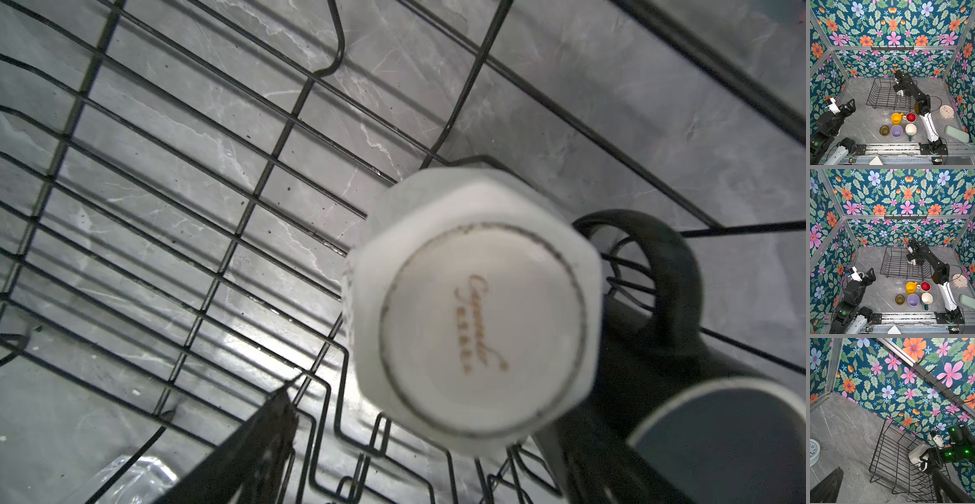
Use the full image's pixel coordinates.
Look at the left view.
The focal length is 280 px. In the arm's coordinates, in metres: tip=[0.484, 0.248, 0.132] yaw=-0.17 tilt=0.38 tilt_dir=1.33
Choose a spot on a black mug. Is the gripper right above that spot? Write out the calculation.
Black mug: pixel (680, 349)
Where the gripper would land: (413, 304)
Gap right in the image: about 0.084 m
Gap up in the image: about 0.018 m (measured in the arm's xy plane; from this camera angle, the point appears below the landing spot)
Image right, in the arm's axes = (cos(yaw), sin(yaw)) = (cos(-0.17), sin(-0.17)) = (0.986, -0.169)
Image up, in the arm's axes = (-sin(yaw), cos(yaw)) = (0.169, 0.986)
Move = gap right * image right + gap up * image up = 0.084 * (0.986, -0.169) + 0.018 * (0.169, 0.986) = (0.086, 0.004) m
Goal = tip + move = (0.484, 0.248) + (0.086, 0.004) = (0.570, 0.252) m
Distance to move = sqrt(0.086^2 + 0.004^2) = 0.086 m
Lined up (within 0.02 m)? 0.086 >= 0.02, so no
